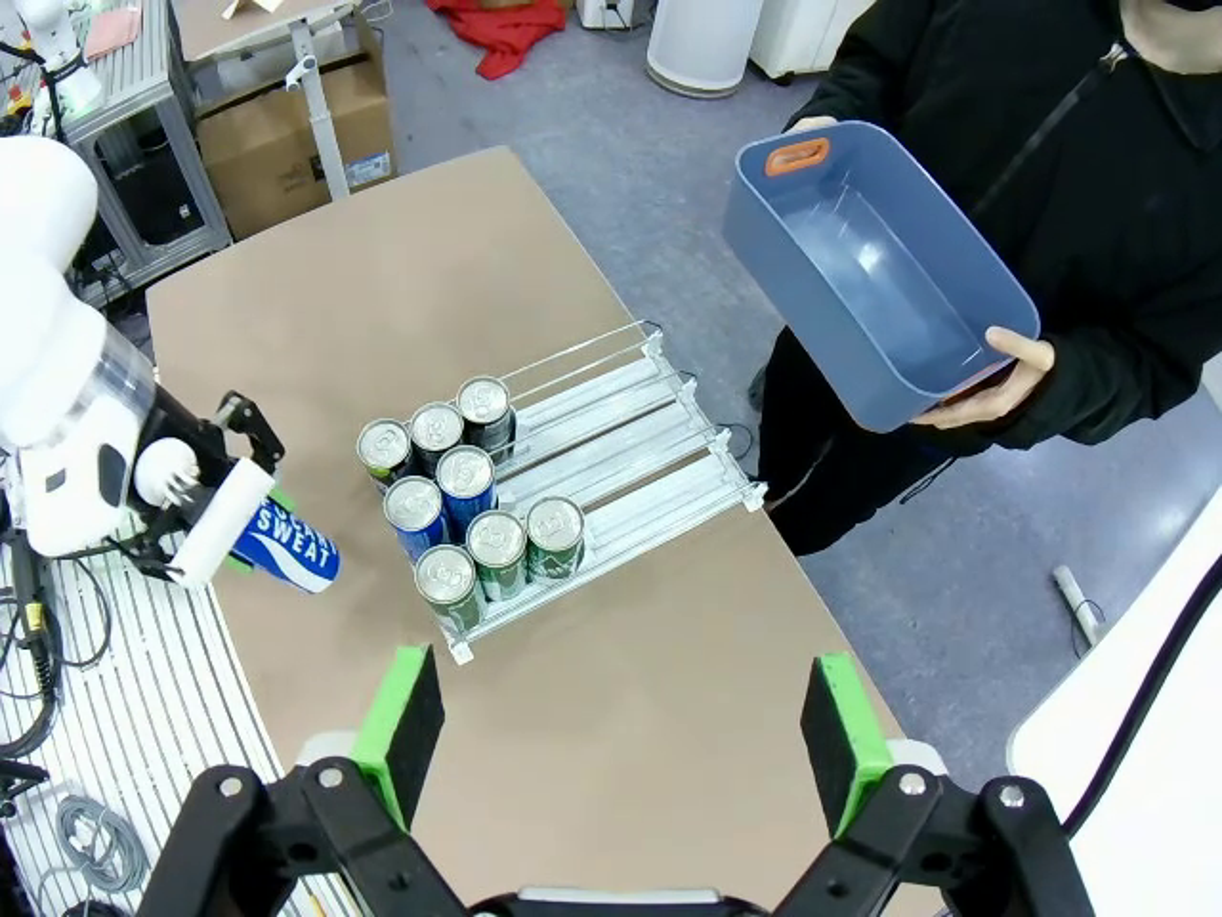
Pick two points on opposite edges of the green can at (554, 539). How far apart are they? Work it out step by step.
Actual size ≈ 4.8 cm
Opposite edges: (527, 539), (583, 539)
Apparent size = 583 − 527 = 56 px
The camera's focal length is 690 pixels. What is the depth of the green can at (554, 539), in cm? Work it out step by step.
Depth = focal length × actual size ÷ apparent size = 690 × 4.8 ÷ 56 = 59.1 cm
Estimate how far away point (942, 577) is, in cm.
175.2
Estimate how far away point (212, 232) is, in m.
1.74
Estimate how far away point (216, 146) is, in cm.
162.3
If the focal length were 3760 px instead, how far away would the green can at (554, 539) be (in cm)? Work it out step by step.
Depth = focal length × actual size ÷ apparent size = 3760 × 4.8 ÷ 56 = 322.3 cm
